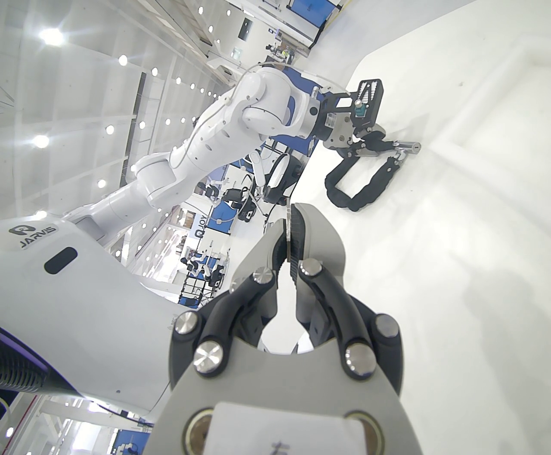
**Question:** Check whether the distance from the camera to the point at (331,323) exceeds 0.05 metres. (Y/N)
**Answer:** Y

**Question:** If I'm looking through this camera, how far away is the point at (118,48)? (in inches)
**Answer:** Roughly 125.0 inches from the viewpoint.

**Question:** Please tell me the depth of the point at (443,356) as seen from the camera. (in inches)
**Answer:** Depth: 8.1 inches.

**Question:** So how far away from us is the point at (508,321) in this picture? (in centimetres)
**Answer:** Estimated at 17.2 centimetres.

